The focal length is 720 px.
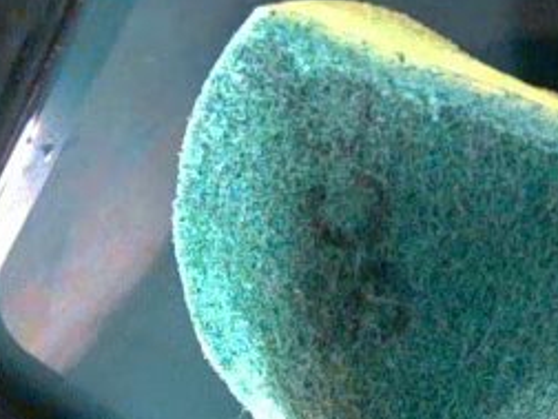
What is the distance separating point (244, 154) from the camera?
0.081 meters

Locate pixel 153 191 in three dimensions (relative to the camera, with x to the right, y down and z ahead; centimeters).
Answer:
(-3.6, -0.5, 22.2)

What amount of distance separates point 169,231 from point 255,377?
0.143 m

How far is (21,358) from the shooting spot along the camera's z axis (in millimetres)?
247

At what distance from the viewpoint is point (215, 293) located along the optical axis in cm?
8.6

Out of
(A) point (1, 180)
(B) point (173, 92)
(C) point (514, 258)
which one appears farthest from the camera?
(A) point (1, 180)

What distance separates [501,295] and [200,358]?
16.8 cm

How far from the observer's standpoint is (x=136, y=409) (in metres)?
0.238

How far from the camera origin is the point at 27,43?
213 mm

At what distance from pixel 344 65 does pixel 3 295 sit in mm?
200

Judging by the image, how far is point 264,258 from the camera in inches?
3.15

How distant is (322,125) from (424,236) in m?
0.015

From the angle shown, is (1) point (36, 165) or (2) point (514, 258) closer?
(2) point (514, 258)

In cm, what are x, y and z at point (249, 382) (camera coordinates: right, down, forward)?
(-0.3, 2.0, 8.5)

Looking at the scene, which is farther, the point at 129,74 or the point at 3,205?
the point at 3,205

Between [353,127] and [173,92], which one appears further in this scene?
[173,92]

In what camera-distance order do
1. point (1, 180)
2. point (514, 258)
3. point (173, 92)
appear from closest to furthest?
1. point (514, 258)
2. point (173, 92)
3. point (1, 180)

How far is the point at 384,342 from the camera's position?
7.4 centimetres

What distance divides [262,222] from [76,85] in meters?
0.158

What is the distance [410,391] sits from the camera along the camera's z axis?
0.074 m

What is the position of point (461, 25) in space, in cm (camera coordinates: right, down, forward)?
(4.8, -4.8, 18.6)

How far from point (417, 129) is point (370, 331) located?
0.070 ft

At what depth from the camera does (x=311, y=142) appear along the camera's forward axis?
75mm
